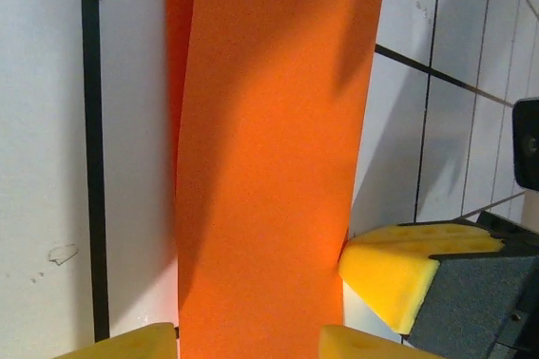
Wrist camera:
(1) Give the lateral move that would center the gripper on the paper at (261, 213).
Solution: 0.005m to the right
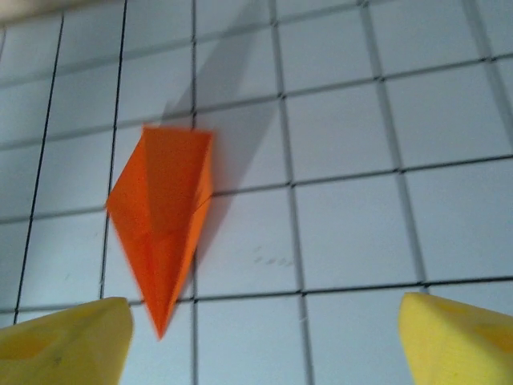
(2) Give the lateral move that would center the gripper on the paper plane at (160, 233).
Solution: 0.090m to the left
